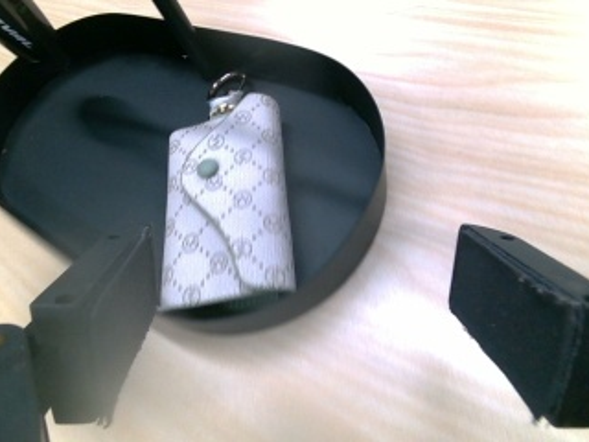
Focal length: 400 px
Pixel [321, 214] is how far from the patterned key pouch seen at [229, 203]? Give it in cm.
Just about 4.4 centimetres.
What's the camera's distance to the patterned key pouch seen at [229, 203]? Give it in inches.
Its depth is about 7.1 inches.
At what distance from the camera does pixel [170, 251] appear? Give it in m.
Its depth is about 0.181 metres.
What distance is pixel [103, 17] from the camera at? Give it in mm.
Estimated at 280 millimetres.
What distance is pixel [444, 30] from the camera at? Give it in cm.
Maybe 23.1 centimetres.
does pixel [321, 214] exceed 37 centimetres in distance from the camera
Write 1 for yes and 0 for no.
0
